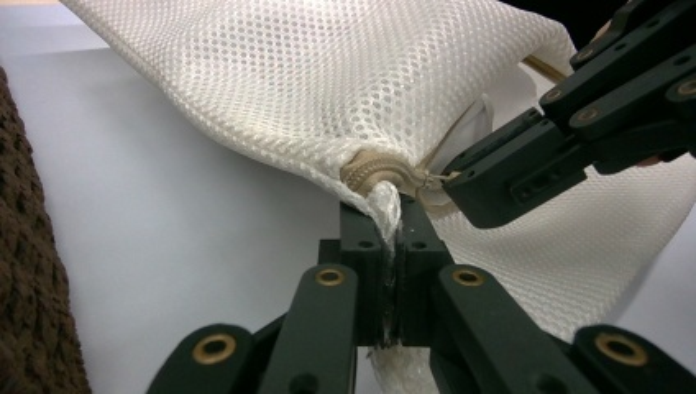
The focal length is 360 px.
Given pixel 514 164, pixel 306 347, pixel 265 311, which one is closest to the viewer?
pixel 306 347

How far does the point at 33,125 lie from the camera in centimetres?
20.8

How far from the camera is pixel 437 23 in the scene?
5.36 inches

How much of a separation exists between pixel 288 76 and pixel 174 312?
0.111 meters

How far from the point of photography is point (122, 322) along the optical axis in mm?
142

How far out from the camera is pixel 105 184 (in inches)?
7.38

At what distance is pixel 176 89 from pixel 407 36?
0.095 meters

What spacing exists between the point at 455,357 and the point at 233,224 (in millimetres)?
144

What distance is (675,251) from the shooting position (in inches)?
9.72

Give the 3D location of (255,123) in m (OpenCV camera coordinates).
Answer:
(-0.032, -0.025, 0.122)

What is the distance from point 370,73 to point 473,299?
91mm

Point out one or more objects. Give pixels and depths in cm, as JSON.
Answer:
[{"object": "beige zip", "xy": [373, 173], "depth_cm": 9.7}]

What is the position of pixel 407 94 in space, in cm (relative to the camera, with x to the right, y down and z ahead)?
(2.0, -3.5, 12.0)

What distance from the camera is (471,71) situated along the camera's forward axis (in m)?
0.131

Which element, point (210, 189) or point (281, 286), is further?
point (210, 189)

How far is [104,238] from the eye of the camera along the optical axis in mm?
166

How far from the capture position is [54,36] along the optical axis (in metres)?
0.276

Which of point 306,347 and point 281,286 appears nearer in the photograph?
point 306,347
